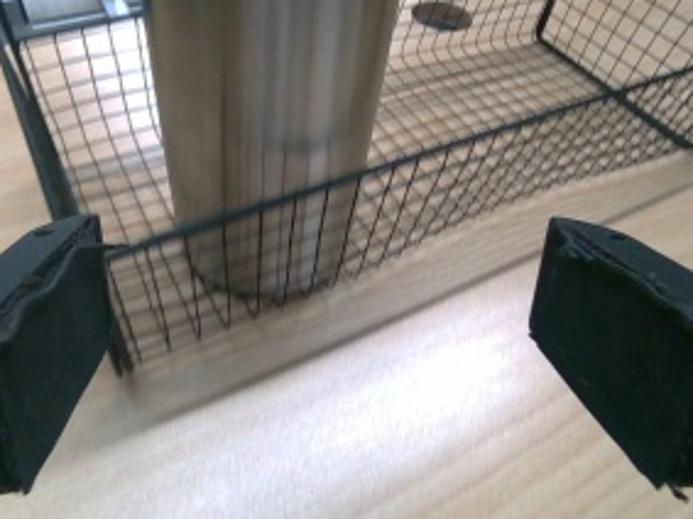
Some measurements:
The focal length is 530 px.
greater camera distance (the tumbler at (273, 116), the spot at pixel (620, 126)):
the spot at pixel (620, 126)
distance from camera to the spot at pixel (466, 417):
23 centimeters
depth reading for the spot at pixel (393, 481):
21 centimeters
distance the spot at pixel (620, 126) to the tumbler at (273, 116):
29 centimeters
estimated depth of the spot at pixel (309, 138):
18 centimeters
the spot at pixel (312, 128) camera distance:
18 centimeters
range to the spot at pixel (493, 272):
28 centimeters
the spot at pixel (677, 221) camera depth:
32 centimeters
